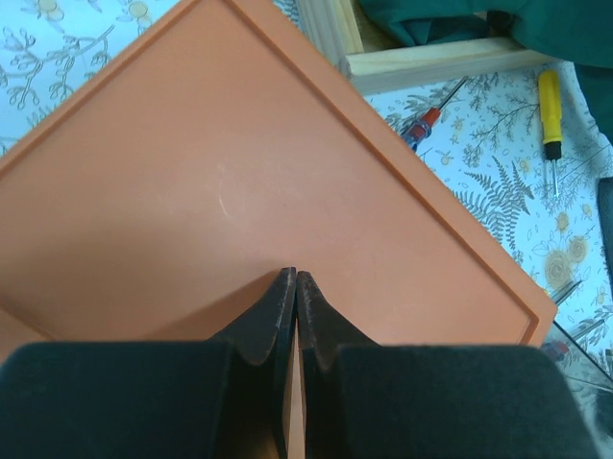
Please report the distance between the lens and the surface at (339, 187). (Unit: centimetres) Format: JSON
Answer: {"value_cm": 16.2}
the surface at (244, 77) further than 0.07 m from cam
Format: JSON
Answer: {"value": true}
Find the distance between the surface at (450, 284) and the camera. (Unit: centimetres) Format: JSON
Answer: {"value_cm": 18.0}
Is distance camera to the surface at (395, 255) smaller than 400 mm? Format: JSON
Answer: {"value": true}
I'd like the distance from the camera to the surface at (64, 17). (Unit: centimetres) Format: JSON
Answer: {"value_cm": 25.6}
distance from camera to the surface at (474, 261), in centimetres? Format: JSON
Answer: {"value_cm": 18.6}
